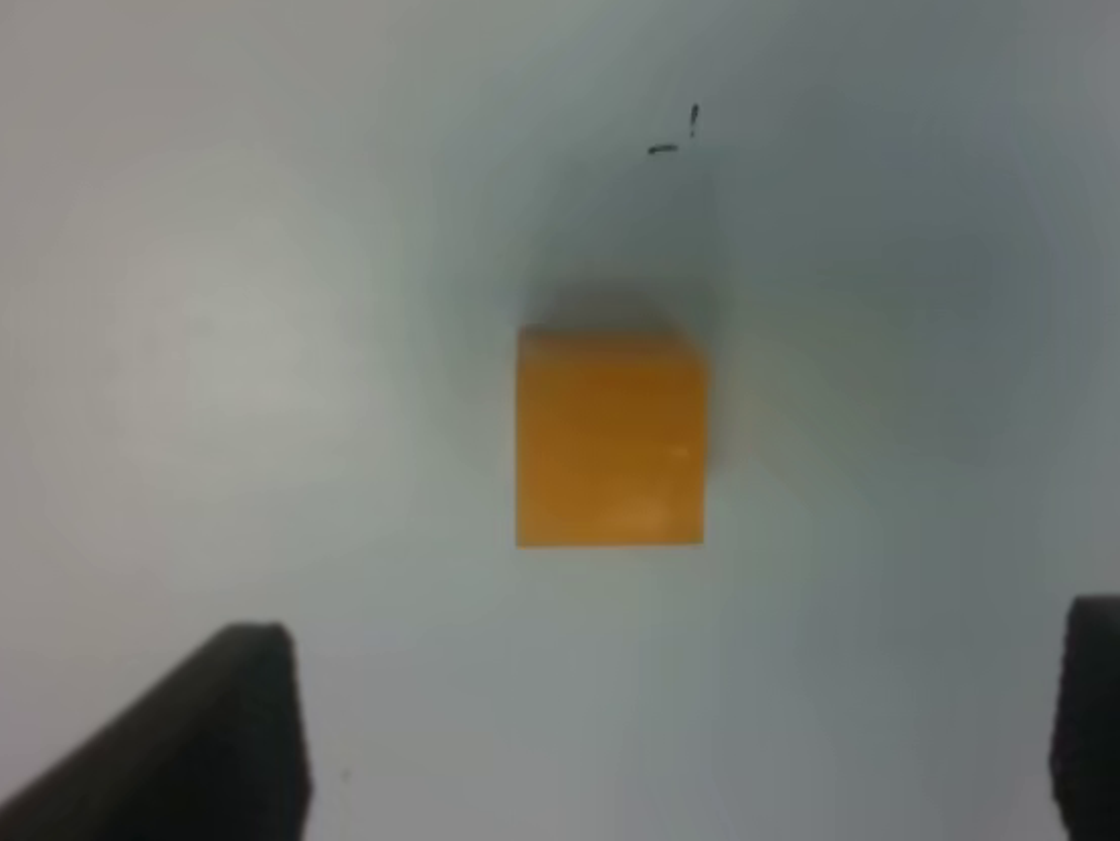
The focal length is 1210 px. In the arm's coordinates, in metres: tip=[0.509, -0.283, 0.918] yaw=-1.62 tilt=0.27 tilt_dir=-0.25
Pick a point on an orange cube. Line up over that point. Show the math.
Orange cube: pixel (607, 439)
Where the gripper would land: (605, 433)
Offset right in the picture: about 0.000 m
Offset up in the picture: about -0.001 m
Picture right, in the arm's axes = (cos(yaw), sin(yaw)) = (cos(-1.62), sin(-1.62)) = (-0.049, -0.999)
Picture up, in the arm's axes = (-sin(yaw), cos(yaw)) = (0.999, -0.049)
Move = offset right * picture right + offset up * picture up = 0.000 * (-0.049, -0.999) + (-0.001) * (0.999, -0.049) = (-0.001, 0.000) m
Target = tip + move = (0.509, -0.283) + (-0.001, 0.000) = (0.508, -0.283) m
Distance to move = sqrt((-0.001)^2 + 0.000^2) = 0.001 m
Lined up before the move (within 0.02 m)? 0.001 < 0.02, so yes
